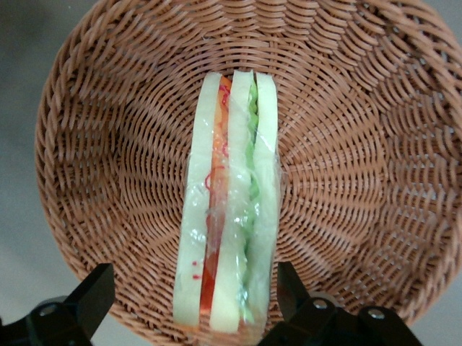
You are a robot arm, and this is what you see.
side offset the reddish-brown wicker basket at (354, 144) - 0.10 meters right.
